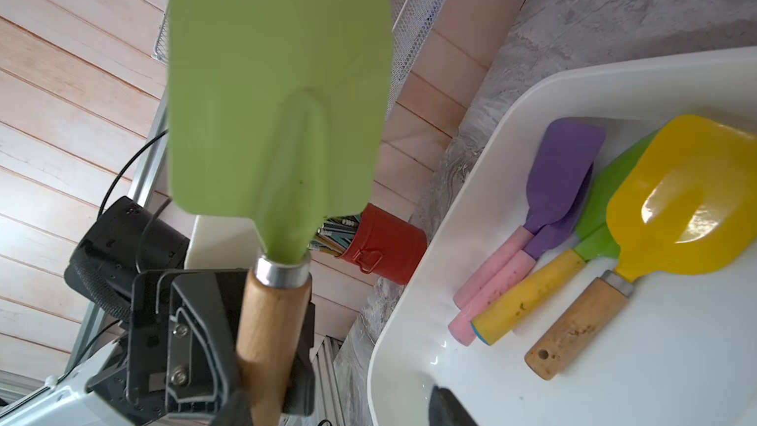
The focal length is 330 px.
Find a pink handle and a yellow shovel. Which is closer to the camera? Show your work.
Pink handle: pixel (519, 238), depth ≈ 31.6 cm
Yellow shovel: pixel (714, 180), depth ≈ 18.6 cm
Depths: 18.6 < 31.6
Closer to the camera: yellow shovel
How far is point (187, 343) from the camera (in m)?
0.149
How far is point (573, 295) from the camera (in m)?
0.271
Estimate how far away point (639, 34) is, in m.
0.308
